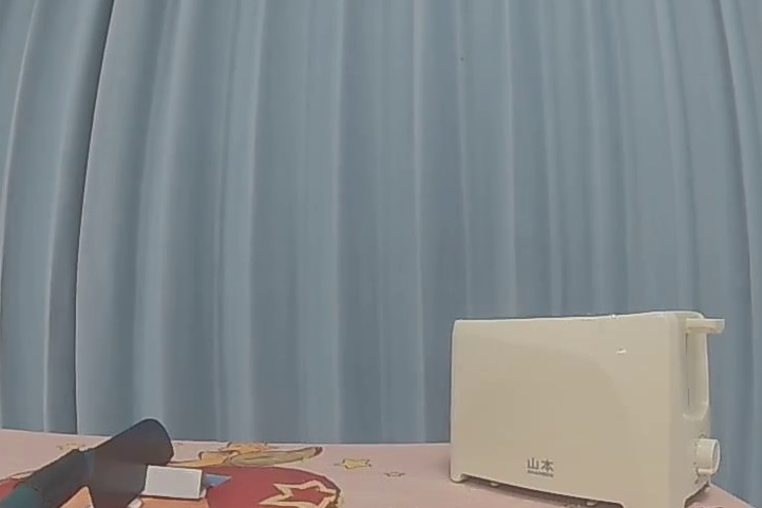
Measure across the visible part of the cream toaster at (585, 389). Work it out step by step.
Physical size ≈ 15.0 cm
Edges: (583, 499), (587, 316)
Size in the image = √((587 − 583)² + (499 − 316)²) = 183 px
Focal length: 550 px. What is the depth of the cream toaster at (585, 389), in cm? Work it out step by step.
Distance from the camera = focal length × physical size / size in the image = 550 × 15.0 / 183 = 45.1 cm
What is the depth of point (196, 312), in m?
1.23
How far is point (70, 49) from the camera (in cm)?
120.7
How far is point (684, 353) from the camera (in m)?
0.41
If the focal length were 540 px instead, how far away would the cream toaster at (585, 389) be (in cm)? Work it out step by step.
Distance from the camera = focal length × physical size / size in the image = 540 × 15.0 / 183 = 44.3 cm
